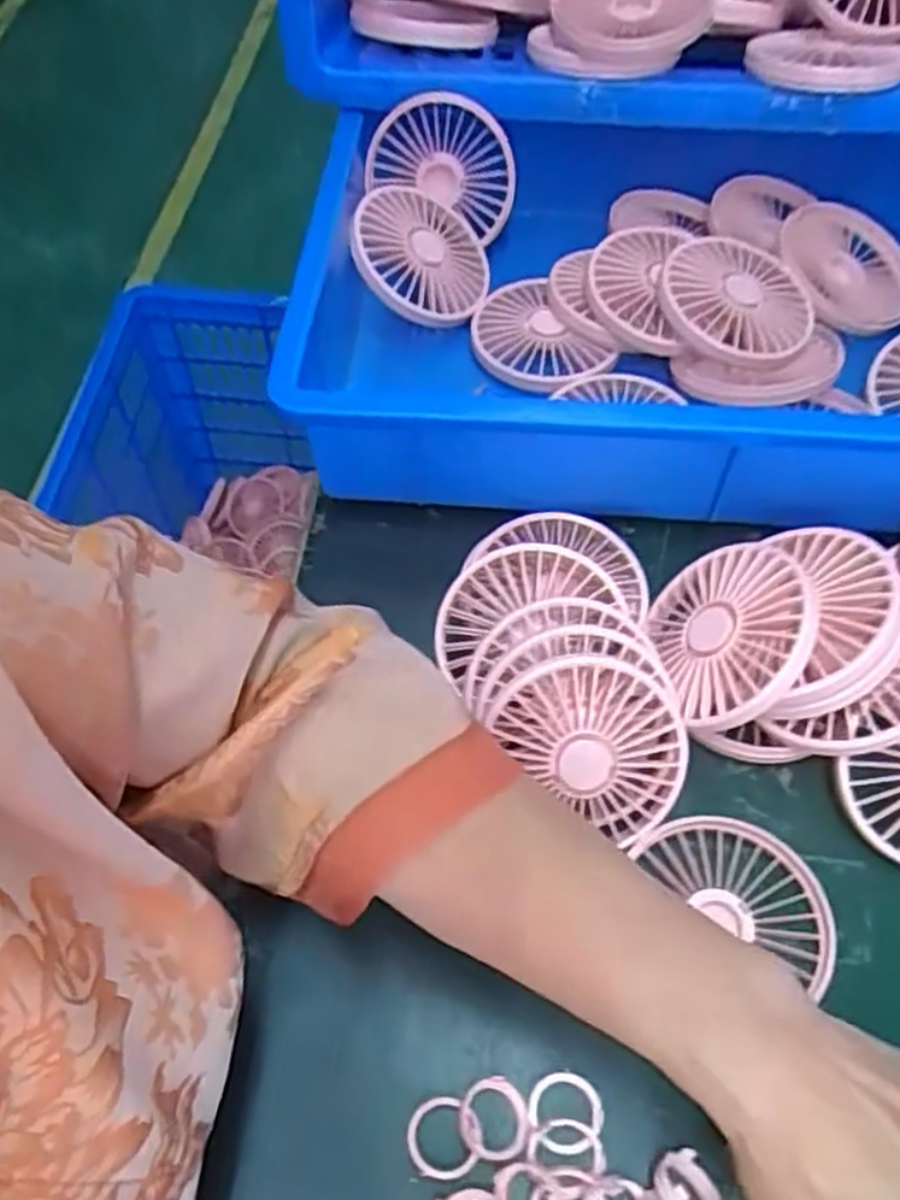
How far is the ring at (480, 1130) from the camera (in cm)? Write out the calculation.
Edges: (494, 1076), (494, 1162)
Physical span ≈ 3.2 cm
Span in the image = 1162 − 1076 = 86 px
Focal length ≈ 870 px
Depth = focal length × physical span ÷ span in the image = 870 × 3.2 ÷ 86 = 32.4 cm
